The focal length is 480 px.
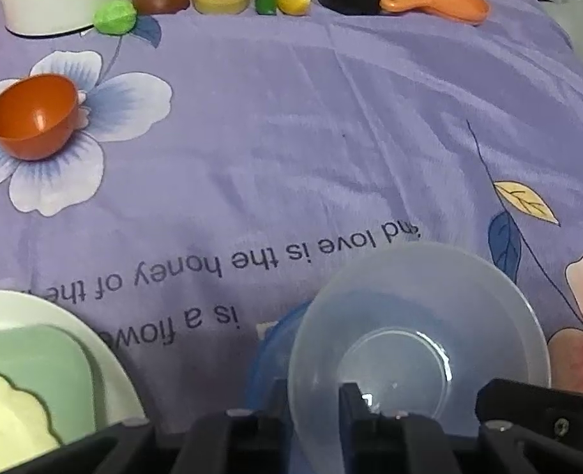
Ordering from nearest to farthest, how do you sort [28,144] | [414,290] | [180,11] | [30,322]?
[414,290] → [30,322] → [28,144] → [180,11]

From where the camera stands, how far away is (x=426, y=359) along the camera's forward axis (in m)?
0.169

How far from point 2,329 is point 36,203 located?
3.67 inches

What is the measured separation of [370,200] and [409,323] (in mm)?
140

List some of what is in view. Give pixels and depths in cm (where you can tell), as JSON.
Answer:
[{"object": "small orange bowl", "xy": [34, 115], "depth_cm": 29.0}, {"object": "clear plastic bowl", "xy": [428, 316]}, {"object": "orange toy pan", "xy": [444, 1], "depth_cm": 45.5}, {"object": "blue bowl", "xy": [269, 361]}]

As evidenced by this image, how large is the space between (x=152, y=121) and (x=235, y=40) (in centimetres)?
11.7

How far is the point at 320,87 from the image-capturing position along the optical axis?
1.169ft

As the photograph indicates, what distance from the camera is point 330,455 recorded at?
0.138 m

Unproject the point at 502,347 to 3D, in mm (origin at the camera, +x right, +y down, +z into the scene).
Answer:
(75, 38, 153)

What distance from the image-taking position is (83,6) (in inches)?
14.20

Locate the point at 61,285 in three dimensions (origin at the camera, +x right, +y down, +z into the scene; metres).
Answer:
(-0.127, 0.025, 0.239)

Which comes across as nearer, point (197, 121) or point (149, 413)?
point (149, 413)

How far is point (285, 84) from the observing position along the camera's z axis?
0.352 m

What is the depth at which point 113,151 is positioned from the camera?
11.77 inches

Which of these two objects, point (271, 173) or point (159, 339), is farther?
point (271, 173)

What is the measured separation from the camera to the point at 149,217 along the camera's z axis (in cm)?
27.1

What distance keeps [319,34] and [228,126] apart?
14.5 centimetres

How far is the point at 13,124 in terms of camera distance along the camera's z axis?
11.02 inches
